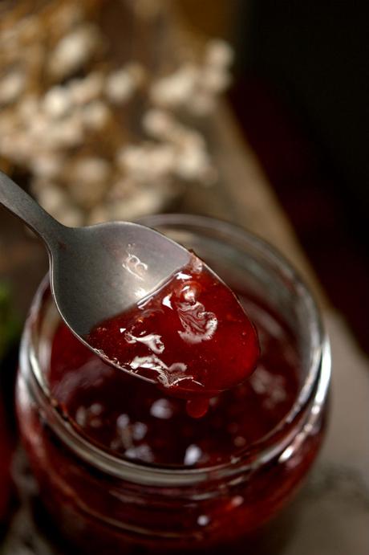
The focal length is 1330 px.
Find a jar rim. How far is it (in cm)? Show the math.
Position in the image: (246, 455)
Edge pixels: (61, 438), (321, 327)
Apparent size = √((321 − 61)² + (438 − 327)²) = 283 px
Actual size ≈ 5.9 cm
Depth = focal length × actual size ÷ apparent size = 1330 × 5.9 ÷ 283 = 27.7 cm
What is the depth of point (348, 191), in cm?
42.3
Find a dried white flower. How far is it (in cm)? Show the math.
Position in the image: (74, 51)
Edge pixels: (51, 74), (97, 27)
Apparent size = √((97 − 51)² + (74 − 27)²) = 66 px
Actual size ≈ 1.8 cm
Depth = focal length × actual size ÷ apparent size = 1330 × 1.8 ÷ 66 = 36.3 cm
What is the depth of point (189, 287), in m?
0.268
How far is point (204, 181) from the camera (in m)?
0.394
